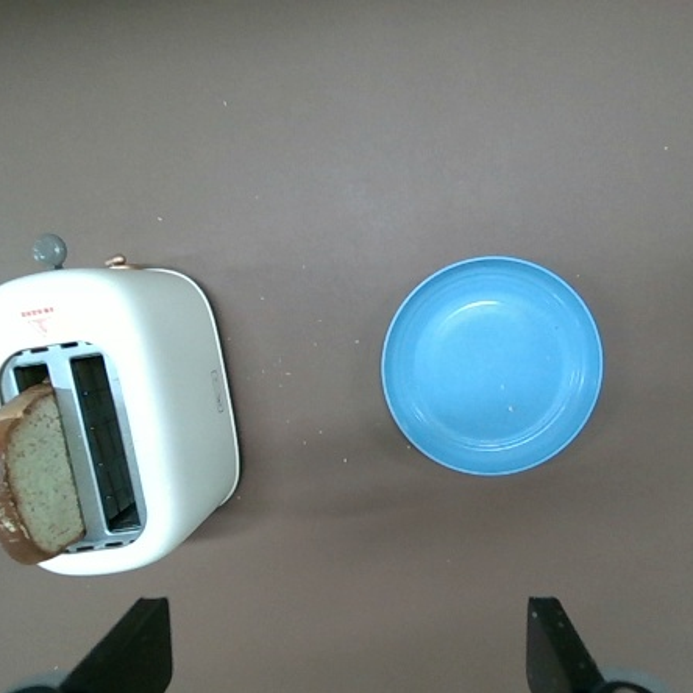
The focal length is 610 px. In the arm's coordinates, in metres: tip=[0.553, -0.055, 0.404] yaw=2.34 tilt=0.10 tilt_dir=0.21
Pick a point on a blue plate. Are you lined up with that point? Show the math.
Blue plate: at (493, 347)
Going straight down, the gripper lands at: (400, 375)
Error right in the picture ≈ 0.087 m
Error up in the picture ≈ 0.023 m
Picture right, in the arm's axes = (cos(yaw), sin(yaw)) = (cos(2.34), sin(2.34)) = (-0.696, 0.718)
Picture up, in the arm's axes = (-sin(yaw), cos(yaw)) = (-0.718, -0.696)
Move = error right × picture right + error up × picture up = 0.087 × (-0.696, 0.718) + 0.023 × (-0.718, -0.696) = (-0.077, 0.046) m
Goal = tip + move = (0.553, -0.055) + (-0.077, 0.046) = (0.476, -0.009) m
Distance to move = √((-0.077)² + 0.046²) = 0.090 m
Lined up (within 0.02 m)? 0.090 ≥ 0.02, so no
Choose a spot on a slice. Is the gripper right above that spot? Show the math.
Slice: at (25, 479)
Going straight down, the gripper lands at: (400, 375)
Error right in the picture ≈ -0.231 m
Error up in the picture ≈ -0.031 m
Picture right, in the arm's axes = (cos(yaw), sin(yaw)) = (cos(2.34), sin(2.34)) = (-0.696, 0.718)
Picture up, in the arm's axes = (-sin(yaw), cos(yaw)) = (-0.718, -0.696)
Move = error right × picture right + error up × picture up = -0.231 × (-0.696, 0.718) + (-0.031) × (-0.718, -0.696) = (0.183, -0.144) m
Goal = tip + move = (0.553, -0.055) + (0.183, -0.144) = (0.736, -0.199) m
Distance to move = √(0.183² + (-0.144)²) = 0.233 m
Lined up (within 0.02 m)? 0.233 ≥ 0.02, so no
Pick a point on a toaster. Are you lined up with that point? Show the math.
Toaster: at (122, 339)
Going straight down, the gripper lands at: (400, 375)
Error right in the picture ≈ -0.186 m
Error up in the picture ≈ 0.051 m
Picture right, in the arm's axes = (cos(yaw), sin(yaw)) = (cos(2.34), sin(2.34)) = (-0.696, 0.718)
Picture up, in the arm's axes = (-sin(yaw), cos(yaw)) = (-0.718, -0.696)
Move = error right × picture right + error up × picture up = -0.186 × (-0.696, 0.718) + 0.051 × (-0.718, -0.696) = (0.093, -0.169) m
Goal = tip + move = (0.553, -0.055) + (0.093, -0.169) = (0.646, -0.224) m
Distance to move = √(0.093² + (-0.169)²) = 0.193 m
Lined up (within 0.02 m)? 0.193 ≥ 0.02, so no
